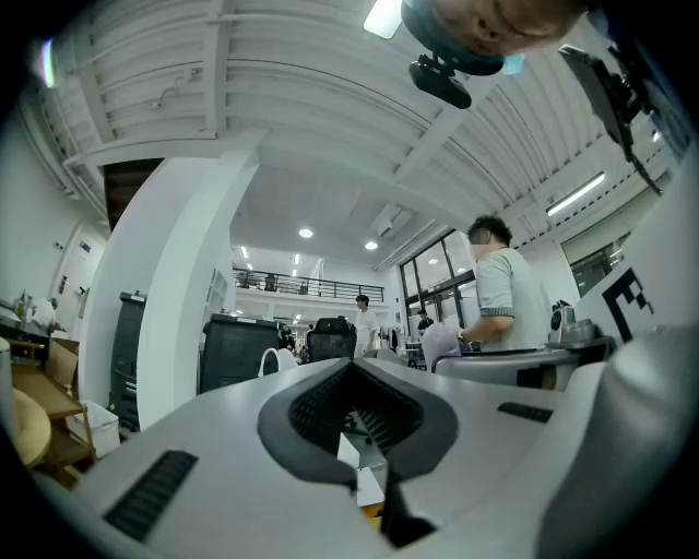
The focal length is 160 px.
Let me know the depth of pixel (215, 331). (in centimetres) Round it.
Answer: about 89 centimetres
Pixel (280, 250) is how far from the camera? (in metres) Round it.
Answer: about 6.57 metres
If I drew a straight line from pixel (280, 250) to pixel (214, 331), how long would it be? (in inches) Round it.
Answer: about 245 inches
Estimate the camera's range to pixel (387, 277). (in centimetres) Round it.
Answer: about 766 centimetres
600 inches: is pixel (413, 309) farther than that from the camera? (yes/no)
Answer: no
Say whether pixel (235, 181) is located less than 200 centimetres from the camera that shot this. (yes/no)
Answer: yes
